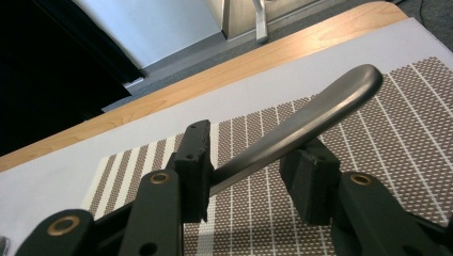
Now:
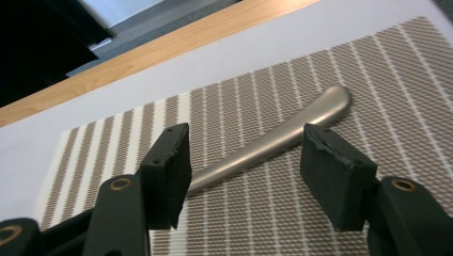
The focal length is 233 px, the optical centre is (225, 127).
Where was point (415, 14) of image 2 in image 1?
[426, 55]
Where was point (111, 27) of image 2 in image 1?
[145, 67]
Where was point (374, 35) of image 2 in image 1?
[389, 73]
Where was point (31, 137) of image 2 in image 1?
[74, 162]
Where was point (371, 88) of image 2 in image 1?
[388, 120]
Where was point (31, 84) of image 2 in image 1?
[71, 118]
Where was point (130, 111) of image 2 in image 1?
[164, 140]
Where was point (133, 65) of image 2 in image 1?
[166, 100]
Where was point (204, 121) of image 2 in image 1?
[231, 149]
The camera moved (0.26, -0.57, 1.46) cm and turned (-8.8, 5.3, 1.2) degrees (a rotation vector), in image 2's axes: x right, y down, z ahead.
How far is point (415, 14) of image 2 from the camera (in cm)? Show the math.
In image 1: (426, 55)
Lens distortion: small
Without the rotation = (426, 55) rotated by (8.8, -5.3, -1.2) degrees = (400, 16)
Parallax in x = 400 - 415 = -15 px
Pixels from centre = 400 - 225 = 175 px
Depth = (focal length * move right - pixels from centre * move ahead) / parallax = (233 * 0.26 - 175 * 1.46) / (-15) = (60.58 - 255.5) / (-15) = -194.92 / (-15) = 13.0 cm
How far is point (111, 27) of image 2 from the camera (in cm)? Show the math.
In image 1: (145, 67)
Lens distortion: small
Without the rotation = (145, 67) rotated by (8.8, -5.3, -1.2) degrees = (113, 26)
Parallax in x = 113 - 111 = 2 px, too small to triangulate
Estimated depth ~ 168.7 cm
